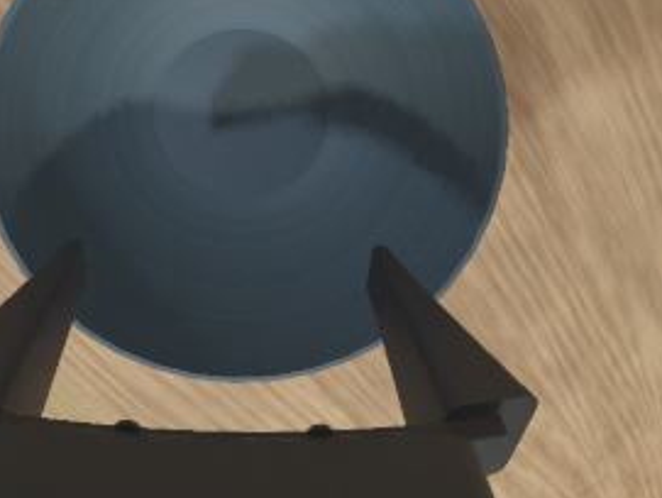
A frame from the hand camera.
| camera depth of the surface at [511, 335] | 33.4 cm. |
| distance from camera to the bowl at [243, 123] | 24.0 cm. |
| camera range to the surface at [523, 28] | 24.5 cm. |
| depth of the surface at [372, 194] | 25.1 cm. |
